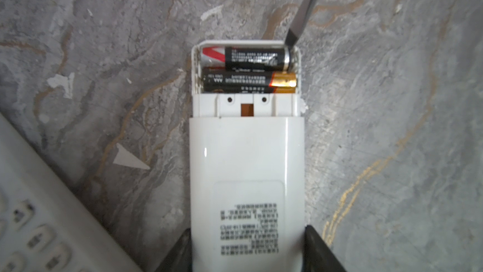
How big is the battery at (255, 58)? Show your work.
True size ~ 4.2 cm
Edges: (200, 58), (291, 59)
Apparent size = sqrt((291 - 200)**2 + (59 - 58)**2) = 91 px
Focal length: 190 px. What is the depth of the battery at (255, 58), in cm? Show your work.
Depth = focal length * true size / apparent size = 190 * 4.2 / 91 = 8.8 cm
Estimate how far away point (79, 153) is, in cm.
9.6
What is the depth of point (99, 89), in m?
0.096
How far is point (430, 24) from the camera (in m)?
0.104
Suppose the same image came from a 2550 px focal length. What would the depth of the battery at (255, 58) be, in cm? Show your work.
Depth = focal length * true size / apparent size = 2550 * 4.2 / 91 = 117.7 cm
